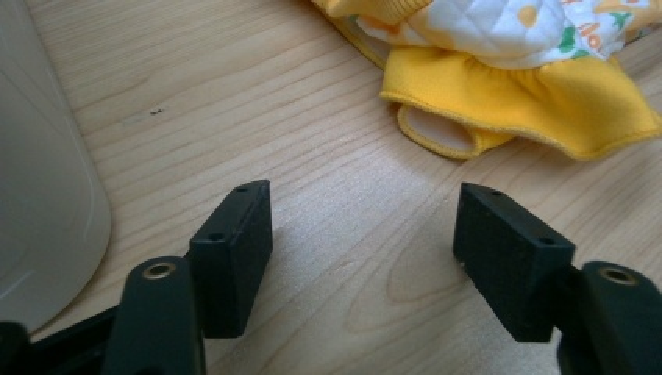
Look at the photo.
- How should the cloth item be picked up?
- Pinch a loose fold gently and lift slowly so the fabric doesn't snag or stretch.
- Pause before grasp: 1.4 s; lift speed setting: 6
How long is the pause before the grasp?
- The pause before the grasp is 1.4 seconds.
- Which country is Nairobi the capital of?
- Kenya
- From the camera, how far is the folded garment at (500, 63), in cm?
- around 11.9 cm
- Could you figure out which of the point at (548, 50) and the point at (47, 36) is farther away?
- the point at (47, 36)
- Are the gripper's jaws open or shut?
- Open
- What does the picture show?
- A black two-jaw gripper over a light wood-grain surface, with a frilled yellow and white patterned cloth item and part of a smooth pale object nearby.
